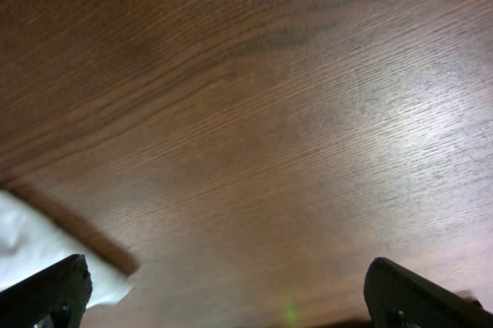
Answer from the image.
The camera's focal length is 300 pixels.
**How deep is the white fabric near (4,241) relative to the fingertips, in the gripper's pointing direction in centimeters? Number only.**
15

**Which direction and how far sideways to align the fingertips with the white fabric near (4,241) in centimeters? Number only. Use signs: + is left.**
+21

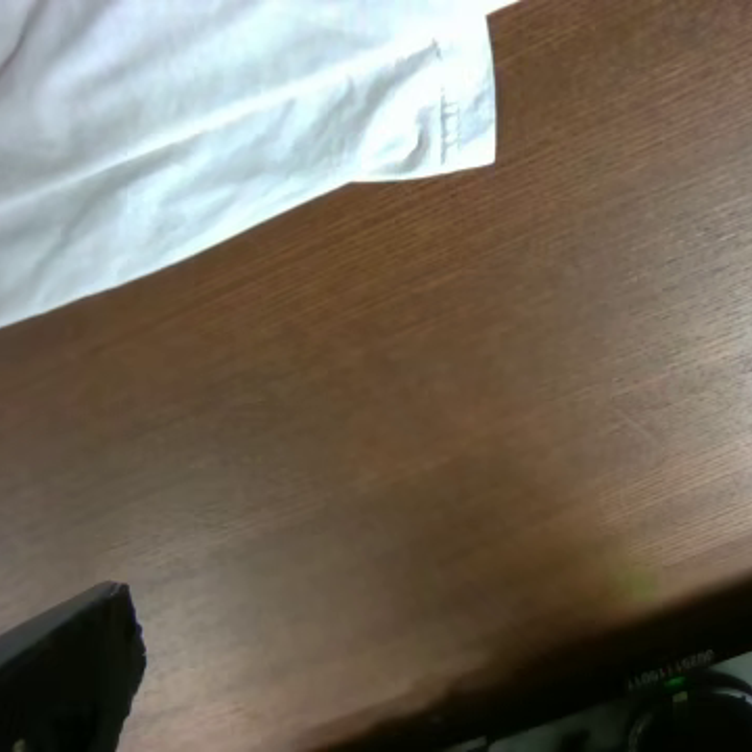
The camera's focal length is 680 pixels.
**How deep is the white cloth near (51,143) relative to the fingertips, in the gripper's pointing direction in centimeters? Number only.**
19

**Which direction and how far sideways to align the fingertips with the white cloth near (51,143) in centimeters? Number only. Positive means left.**
+15

